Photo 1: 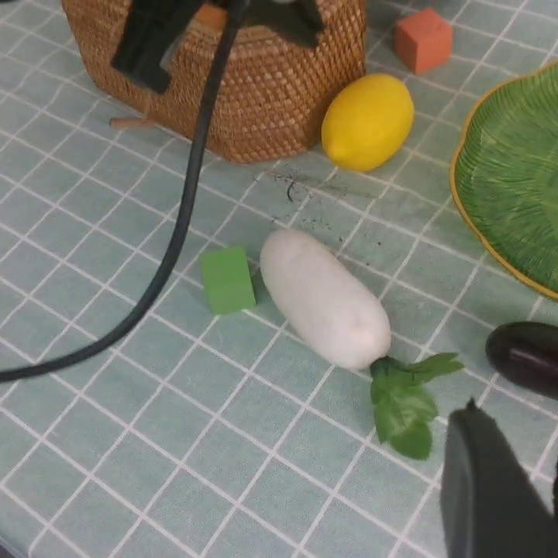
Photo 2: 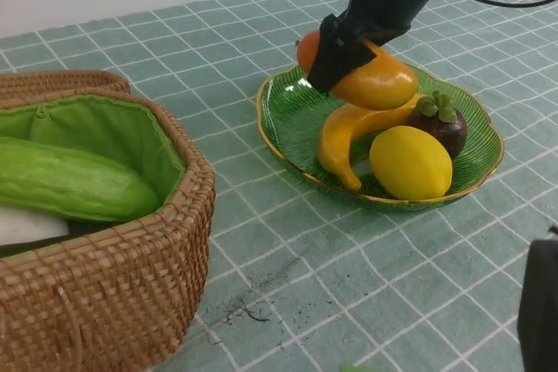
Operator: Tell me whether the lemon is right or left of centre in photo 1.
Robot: Right.
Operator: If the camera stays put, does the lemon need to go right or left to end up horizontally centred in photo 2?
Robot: Left.
